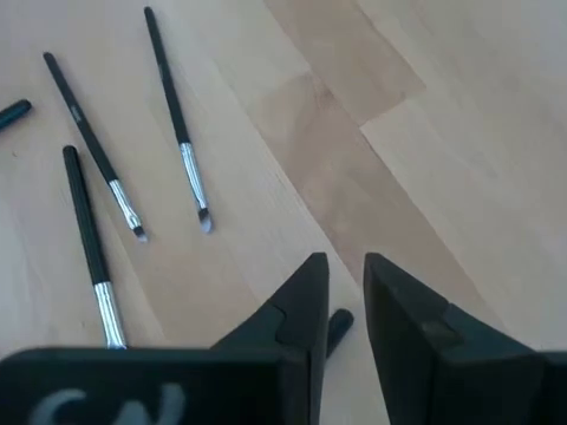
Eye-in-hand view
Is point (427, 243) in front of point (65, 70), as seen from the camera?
yes
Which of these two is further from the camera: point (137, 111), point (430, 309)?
point (137, 111)
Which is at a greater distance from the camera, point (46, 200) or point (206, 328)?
point (46, 200)
